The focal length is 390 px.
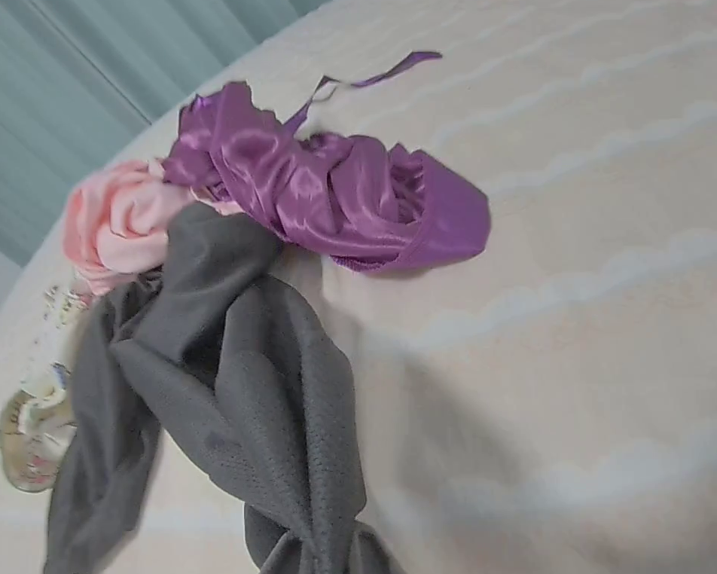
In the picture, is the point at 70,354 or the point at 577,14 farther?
the point at 577,14

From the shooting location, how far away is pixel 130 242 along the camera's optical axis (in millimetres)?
256

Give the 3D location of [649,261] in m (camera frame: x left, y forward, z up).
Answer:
(-0.121, 0.143, 0.013)

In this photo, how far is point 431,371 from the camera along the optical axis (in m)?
0.163

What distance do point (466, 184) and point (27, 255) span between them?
2.932m

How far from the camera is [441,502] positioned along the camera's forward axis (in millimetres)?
127

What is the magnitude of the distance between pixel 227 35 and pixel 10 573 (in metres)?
1.641

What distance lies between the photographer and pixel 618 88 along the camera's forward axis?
0.209m

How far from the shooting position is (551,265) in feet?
0.541

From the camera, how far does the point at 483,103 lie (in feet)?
0.868

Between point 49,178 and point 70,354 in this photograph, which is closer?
point 70,354

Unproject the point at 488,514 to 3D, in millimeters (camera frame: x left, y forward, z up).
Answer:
(-46, 117, -76)

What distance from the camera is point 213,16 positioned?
124.2cm

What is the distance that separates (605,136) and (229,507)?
10.92 inches

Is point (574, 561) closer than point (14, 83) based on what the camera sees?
Yes

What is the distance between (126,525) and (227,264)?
170 millimetres

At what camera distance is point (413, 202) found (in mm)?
202

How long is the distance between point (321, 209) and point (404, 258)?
53 mm

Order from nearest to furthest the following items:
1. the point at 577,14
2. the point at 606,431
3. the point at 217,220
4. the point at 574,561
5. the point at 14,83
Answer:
the point at 574,561 → the point at 606,431 → the point at 217,220 → the point at 577,14 → the point at 14,83

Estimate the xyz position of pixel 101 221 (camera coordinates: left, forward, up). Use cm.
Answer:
(19.8, 26.5, 5.5)

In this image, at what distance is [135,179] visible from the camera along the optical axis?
27.1 cm

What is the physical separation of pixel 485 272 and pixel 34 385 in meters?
0.319

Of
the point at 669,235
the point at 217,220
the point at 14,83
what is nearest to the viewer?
the point at 669,235
